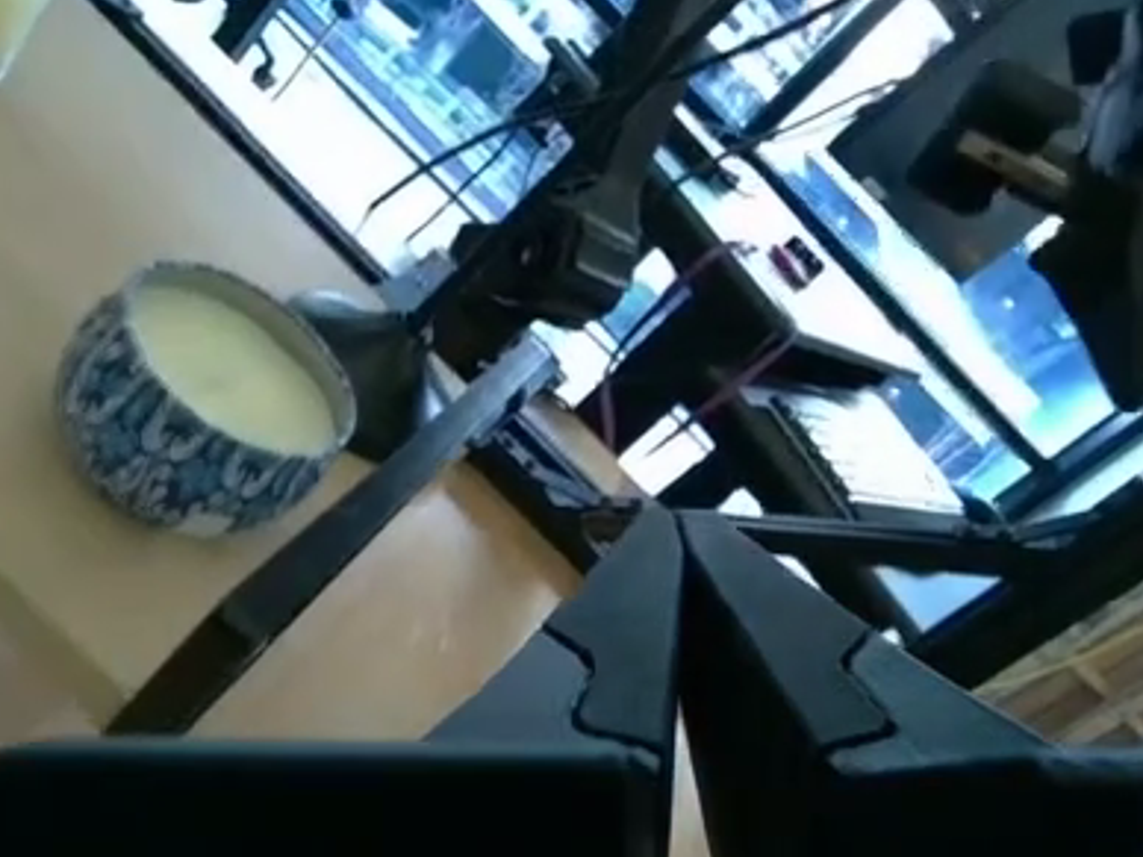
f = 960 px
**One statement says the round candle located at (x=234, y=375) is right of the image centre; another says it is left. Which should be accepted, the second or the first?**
the second

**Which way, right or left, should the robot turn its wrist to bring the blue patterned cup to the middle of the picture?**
left

